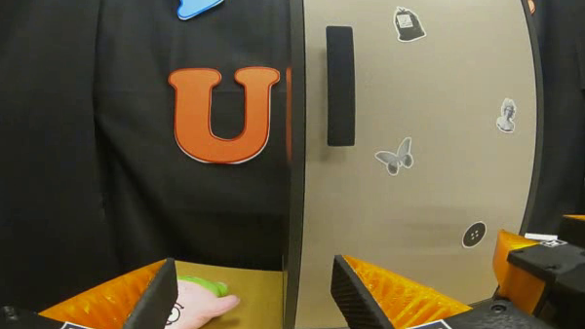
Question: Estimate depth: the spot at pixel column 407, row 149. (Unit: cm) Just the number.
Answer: 33.9

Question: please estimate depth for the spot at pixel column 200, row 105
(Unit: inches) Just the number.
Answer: 29.2

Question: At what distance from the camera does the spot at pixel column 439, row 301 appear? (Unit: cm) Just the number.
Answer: 9.8

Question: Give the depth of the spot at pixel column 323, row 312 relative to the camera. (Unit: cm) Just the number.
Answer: 38.1

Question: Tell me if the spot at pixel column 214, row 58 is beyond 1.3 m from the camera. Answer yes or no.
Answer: No

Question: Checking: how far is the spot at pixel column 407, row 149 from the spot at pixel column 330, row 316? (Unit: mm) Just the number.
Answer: 275

